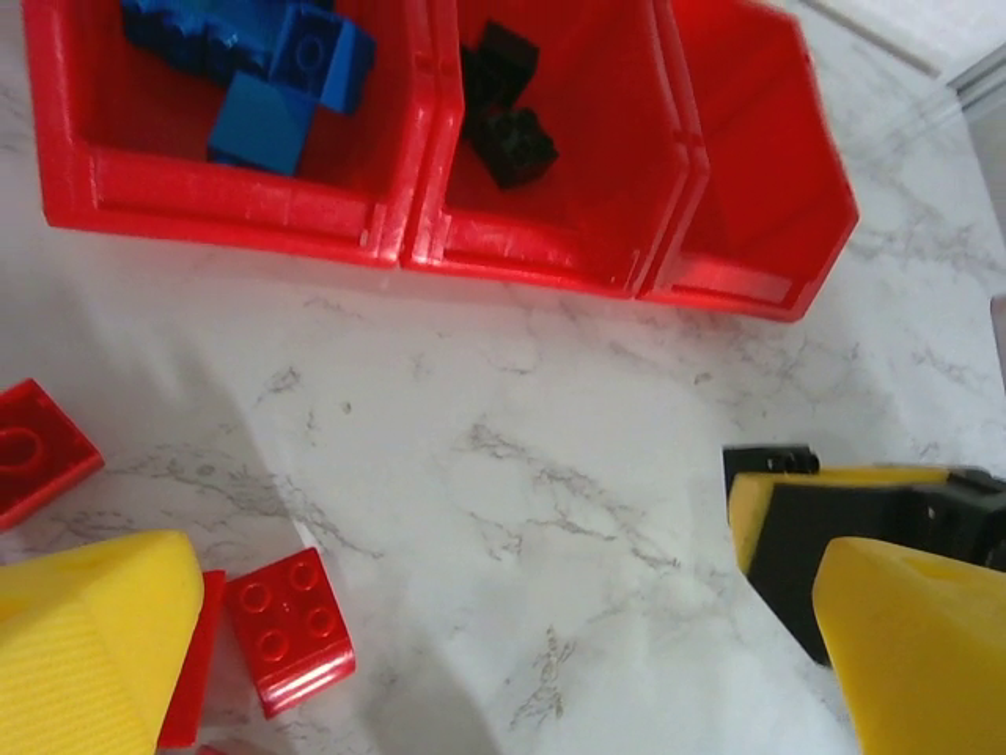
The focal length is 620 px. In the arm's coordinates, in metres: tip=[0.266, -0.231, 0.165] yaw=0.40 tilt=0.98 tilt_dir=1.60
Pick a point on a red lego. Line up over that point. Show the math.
Red lego: at (291, 629)
Where the gripper would land: (319, 589)
Gap right in the picture ≈ -0.008 m
Gap up in the picture ≈ -0.013 m
Picture right, in the arm's axes = (cos(yaw), sin(yaw)) = (cos(0.40), sin(0.40)) = (0.921, 0.389)
Picture up, in the arm's axes = (-sin(yaw), cos(yaw)) = (-0.389, 0.921)
Move = gap right · picture right + gap up · picture up = -0.008 · (0.921, 0.389) + (-0.013) · (-0.389, 0.921) = (-0.002, -0.015) m
Goal = tip + move = (0.266, -0.231) + (-0.002, -0.015) = (0.264, -0.246) m
Length of the move = √((-0.002)² + (-0.015)²) = 0.015 m
Lined up to begin with (within 0.02 m)? 0.015 < 0.02, so yes
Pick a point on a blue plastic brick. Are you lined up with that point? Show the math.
Blue plastic brick: at (263, 121)
Where the gripper would land: (319, 589)
Gap right in the picture ≈ -0.045 m
Gap up in the picture ≈ 0.169 m
Picture right, in the arm's axes = (cos(yaw), sin(yaw)) = (cos(0.40), sin(0.40)) = (0.921, 0.389)
Picture up, in the arm's axes = (-sin(yaw), cos(yaw)) = (-0.389, 0.921)
Move = gap right · picture right + gap up · picture up = -0.045 · (0.921, 0.389) + 0.169 · (-0.389, 0.921) = (-0.107, 0.138) m
Goal = tip + move = (0.266, -0.231) + (-0.107, 0.138) = (0.159, -0.093) m
Length of the move = √((-0.107)² + 0.138²) = 0.175 m
Lined up (within 0.02 m)? 0.175 ≥ 0.02, so no
